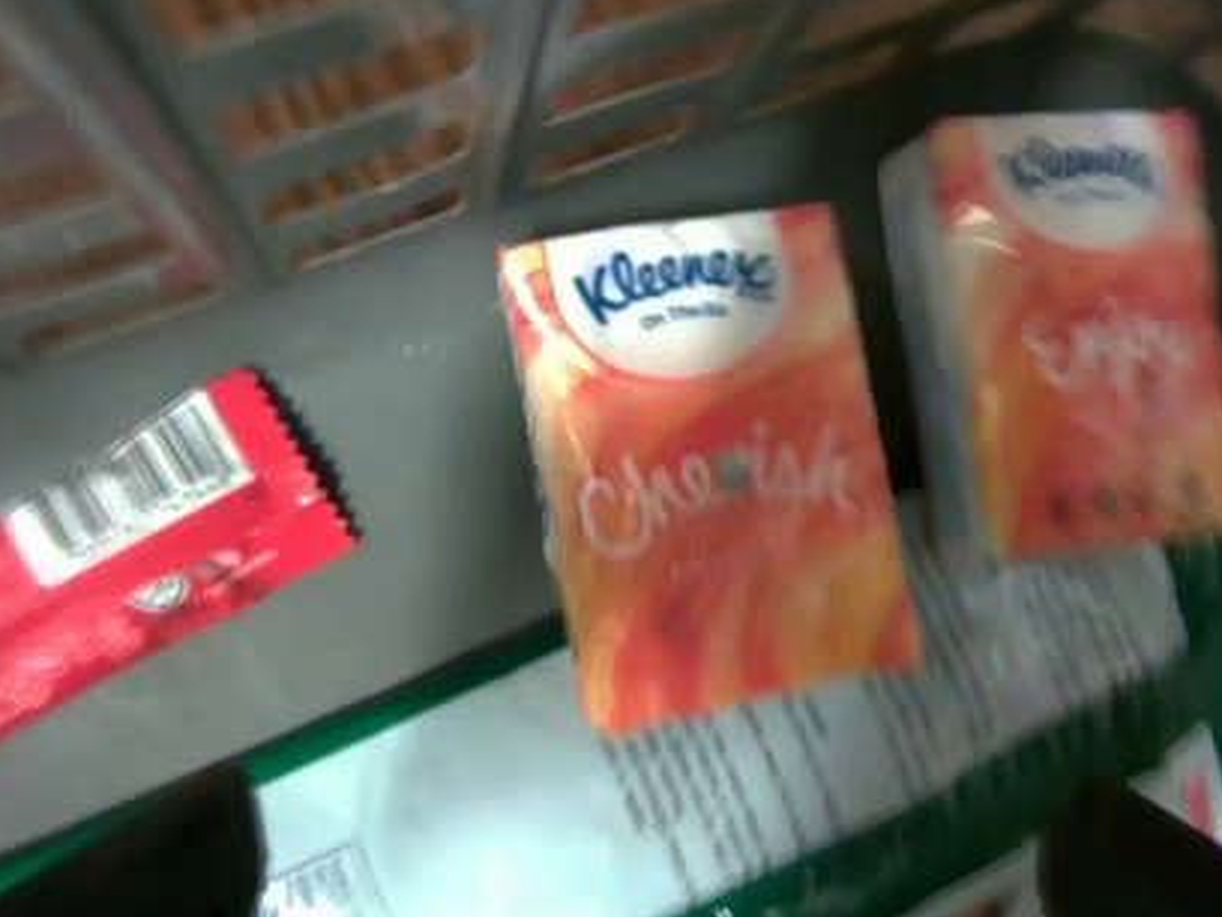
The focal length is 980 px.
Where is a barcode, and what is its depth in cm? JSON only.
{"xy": [169, 465], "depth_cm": 14.5}
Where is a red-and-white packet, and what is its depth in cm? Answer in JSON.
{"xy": [148, 546], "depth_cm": 14.4}
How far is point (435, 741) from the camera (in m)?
0.158
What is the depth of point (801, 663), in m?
0.143
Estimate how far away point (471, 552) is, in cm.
16.4
